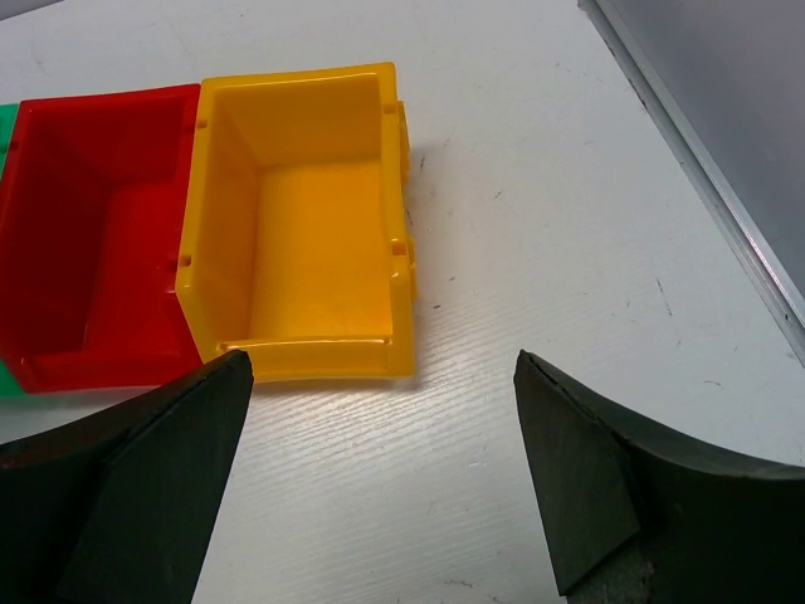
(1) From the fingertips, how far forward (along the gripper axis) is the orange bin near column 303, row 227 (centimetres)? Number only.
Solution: 18.3
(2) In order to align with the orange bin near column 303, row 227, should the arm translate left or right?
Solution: left
